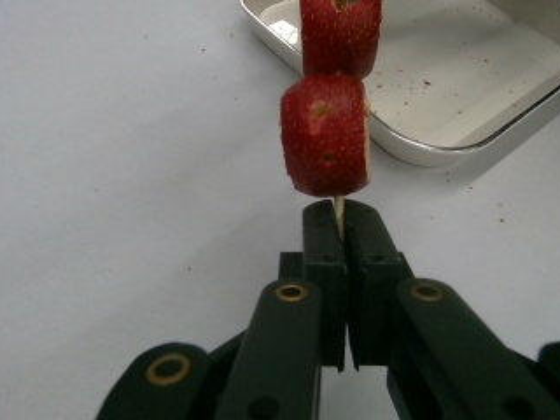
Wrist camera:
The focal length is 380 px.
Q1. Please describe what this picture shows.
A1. The picture shows a dark robotic gripper holding a thin stick threaded with red, speckled, fruit-like pieces, with a shallow metal-rimmed tray nearby.

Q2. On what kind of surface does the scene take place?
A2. The scene takes place on a plain, pale white or light grey surface scattered with a few small crumbs.

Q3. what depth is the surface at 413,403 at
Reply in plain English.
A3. It's roughly 6.4 cm from the lens.

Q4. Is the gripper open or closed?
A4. Closed on a thin stick

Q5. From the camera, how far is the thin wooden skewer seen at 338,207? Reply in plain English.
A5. I'd estimate 9.4 cm.

